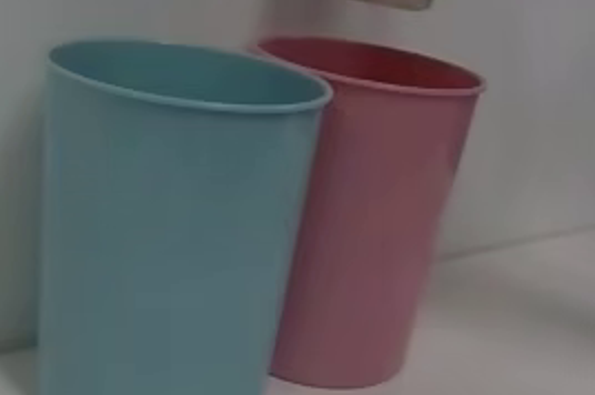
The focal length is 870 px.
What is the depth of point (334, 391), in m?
0.589
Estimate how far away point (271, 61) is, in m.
0.523
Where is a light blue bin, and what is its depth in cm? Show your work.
Pixel: (172, 216)
Edge pixels: (43, 239), (288, 269)
Span in the image = sqrt((288 - 43)^2 + (269 - 239)^2) = 247 px
True span: about 13.3 cm
Distance from the camera = focal length * true span / span in the image = 870 * 13.3 / 247 = 46.8 cm
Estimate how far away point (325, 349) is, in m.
0.577
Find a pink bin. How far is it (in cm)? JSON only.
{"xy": [389, 152], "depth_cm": 51.6}
